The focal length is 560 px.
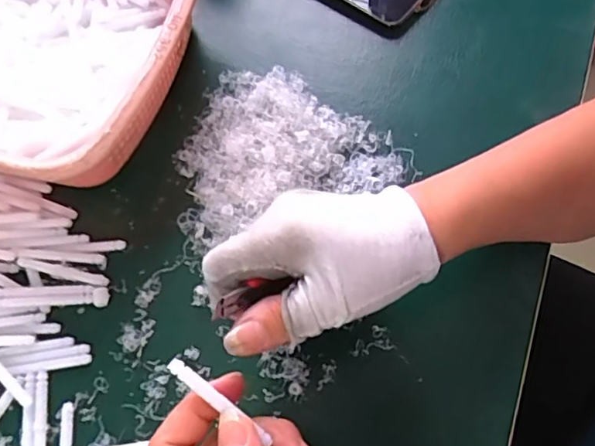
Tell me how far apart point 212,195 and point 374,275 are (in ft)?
0.539

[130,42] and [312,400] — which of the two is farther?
[130,42]

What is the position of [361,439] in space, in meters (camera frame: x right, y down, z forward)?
(0.041, 0.134, 0.340)

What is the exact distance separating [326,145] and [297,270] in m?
0.151

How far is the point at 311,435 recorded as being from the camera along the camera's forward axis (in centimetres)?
34.3

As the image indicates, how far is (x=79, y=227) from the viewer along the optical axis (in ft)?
1.331

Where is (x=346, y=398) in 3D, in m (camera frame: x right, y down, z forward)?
(0.032, 0.110, 0.347)

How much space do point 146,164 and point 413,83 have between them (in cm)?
21.1

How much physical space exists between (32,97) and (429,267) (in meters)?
0.294

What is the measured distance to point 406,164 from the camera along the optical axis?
0.398 metres

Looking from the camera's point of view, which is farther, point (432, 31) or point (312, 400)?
point (432, 31)

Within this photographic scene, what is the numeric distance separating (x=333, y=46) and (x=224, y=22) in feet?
0.324

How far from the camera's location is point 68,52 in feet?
1.365

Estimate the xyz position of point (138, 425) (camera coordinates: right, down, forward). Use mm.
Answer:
(-94, 123, 353)

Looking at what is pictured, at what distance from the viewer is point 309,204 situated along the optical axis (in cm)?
29.6

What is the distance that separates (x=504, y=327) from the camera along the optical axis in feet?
1.151

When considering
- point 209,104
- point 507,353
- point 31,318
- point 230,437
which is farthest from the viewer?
point 209,104

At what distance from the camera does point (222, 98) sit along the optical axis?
1.417ft

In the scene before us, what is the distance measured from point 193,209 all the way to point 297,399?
0.487 feet

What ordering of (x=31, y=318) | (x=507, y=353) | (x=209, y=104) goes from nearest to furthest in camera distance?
1. (x=507, y=353)
2. (x=31, y=318)
3. (x=209, y=104)

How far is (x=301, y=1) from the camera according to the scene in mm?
472

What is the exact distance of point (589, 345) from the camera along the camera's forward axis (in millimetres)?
476
